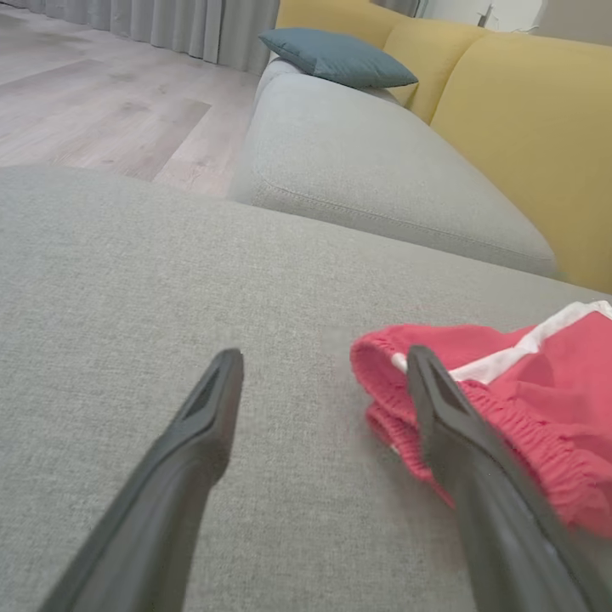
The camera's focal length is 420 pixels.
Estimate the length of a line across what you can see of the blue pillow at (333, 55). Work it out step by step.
True span ≈ 65.1 cm
Edge pixels: (262, 34), (416, 81)
Apparent span = √((416 - 262)² + (81 - 34)²) = 161 px
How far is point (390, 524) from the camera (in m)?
0.185
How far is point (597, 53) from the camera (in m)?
0.837
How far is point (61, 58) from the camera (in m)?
2.103
